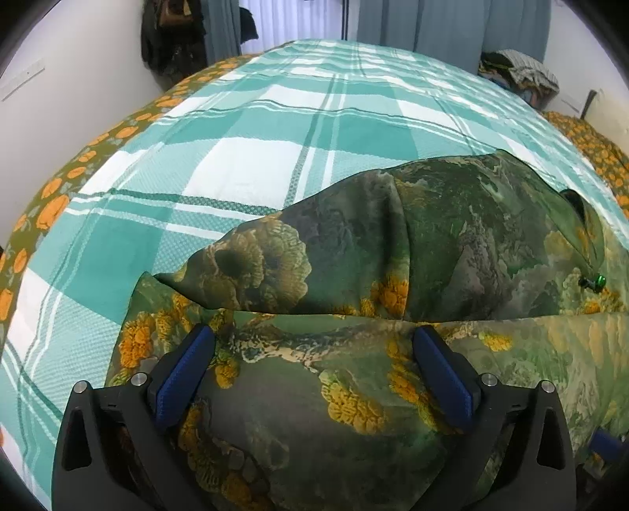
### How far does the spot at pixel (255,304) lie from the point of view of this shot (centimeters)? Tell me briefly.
Relative to the camera, the spot at pixel (255,304) sits at a depth of 11.1 cm.

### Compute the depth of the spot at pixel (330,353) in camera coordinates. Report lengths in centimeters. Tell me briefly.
From the lens, the spot at pixel (330,353) is about 9.2 cm away.

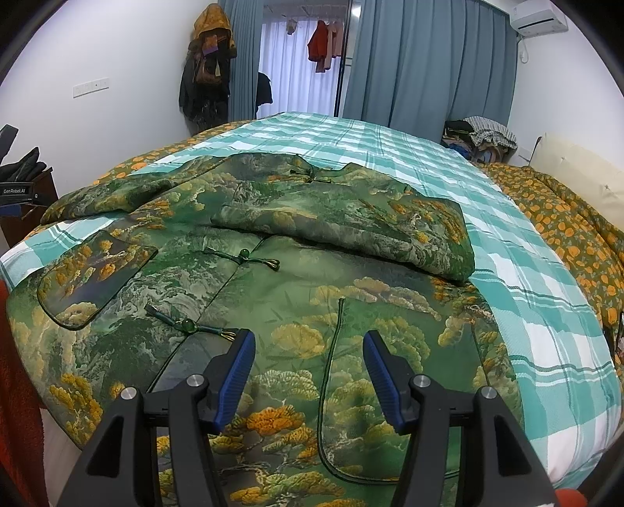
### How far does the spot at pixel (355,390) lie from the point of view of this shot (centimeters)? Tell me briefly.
Relative to the camera, the spot at pixel (355,390) sits at a depth of 13.1 cm.

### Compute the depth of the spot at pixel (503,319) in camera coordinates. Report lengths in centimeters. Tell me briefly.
From the lens, the spot at pixel (503,319) is about 21.7 cm away.

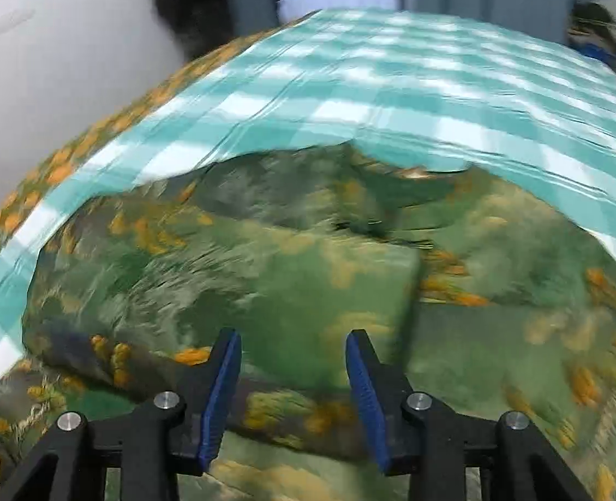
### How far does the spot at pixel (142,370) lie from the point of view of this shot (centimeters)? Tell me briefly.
Relative to the camera, the spot at pixel (142,370) sits at a depth of 17.9 cm.

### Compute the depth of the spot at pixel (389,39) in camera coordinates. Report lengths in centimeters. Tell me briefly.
From the lens, the spot at pixel (389,39) is about 78.6 cm away.

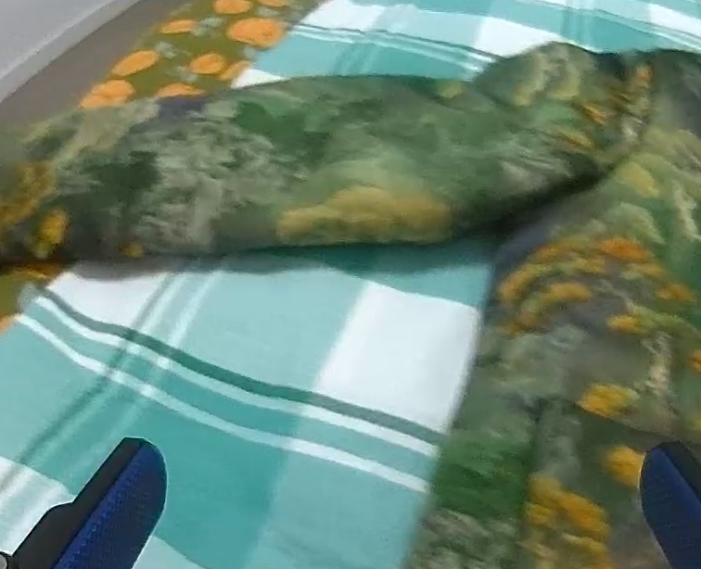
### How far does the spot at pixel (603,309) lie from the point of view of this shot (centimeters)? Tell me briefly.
Relative to the camera, the spot at pixel (603,309) sits at a depth of 24.0 cm.

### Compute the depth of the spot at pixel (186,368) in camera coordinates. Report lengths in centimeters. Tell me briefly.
From the lens, the spot at pixel (186,368) is about 25.3 cm away.

